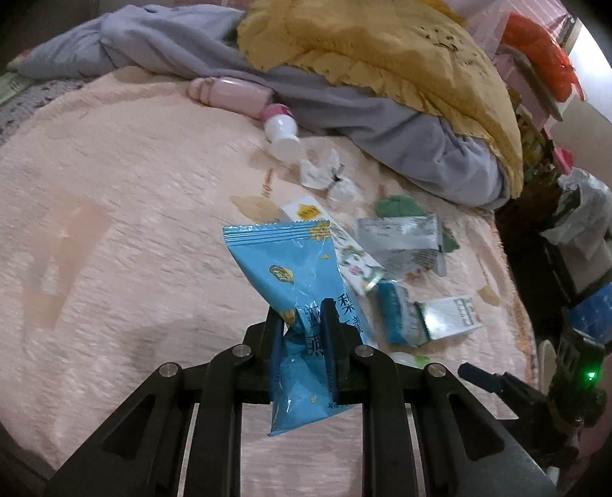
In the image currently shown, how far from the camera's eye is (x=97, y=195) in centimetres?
19.3

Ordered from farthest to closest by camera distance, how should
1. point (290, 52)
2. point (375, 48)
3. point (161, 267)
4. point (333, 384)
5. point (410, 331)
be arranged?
point (290, 52) → point (375, 48) → point (410, 331) → point (161, 267) → point (333, 384)

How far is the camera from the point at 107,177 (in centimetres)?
21.0

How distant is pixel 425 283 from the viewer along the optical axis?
11.70 inches

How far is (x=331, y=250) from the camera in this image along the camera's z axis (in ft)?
0.473

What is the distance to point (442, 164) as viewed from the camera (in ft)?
1.059

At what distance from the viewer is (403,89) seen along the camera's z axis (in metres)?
0.322

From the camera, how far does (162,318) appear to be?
0.541ft

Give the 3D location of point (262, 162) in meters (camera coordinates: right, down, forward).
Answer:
(-0.061, -0.121, 0.320)

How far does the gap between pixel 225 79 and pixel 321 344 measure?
43.8cm

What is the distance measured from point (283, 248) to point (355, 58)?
38.5 centimetres

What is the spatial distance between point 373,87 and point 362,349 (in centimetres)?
39.5

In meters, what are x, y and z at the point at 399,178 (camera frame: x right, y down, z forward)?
(0.172, -0.128, 0.406)

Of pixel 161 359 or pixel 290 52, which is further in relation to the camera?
pixel 290 52

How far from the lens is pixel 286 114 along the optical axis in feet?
1.078

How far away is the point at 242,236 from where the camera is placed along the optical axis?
0.114 meters

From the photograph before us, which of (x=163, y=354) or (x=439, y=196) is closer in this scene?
(x=163, y=354)

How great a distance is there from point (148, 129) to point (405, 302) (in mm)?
419

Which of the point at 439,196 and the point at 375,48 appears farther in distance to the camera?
the point at 439,196

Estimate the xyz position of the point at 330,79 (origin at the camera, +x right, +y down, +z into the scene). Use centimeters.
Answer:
(4.3, -28.2, 32.9)

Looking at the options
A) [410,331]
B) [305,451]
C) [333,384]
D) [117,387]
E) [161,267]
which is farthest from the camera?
[410,331]

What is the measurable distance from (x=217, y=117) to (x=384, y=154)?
29.0 centimetres

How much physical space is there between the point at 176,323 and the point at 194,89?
1.347 feet
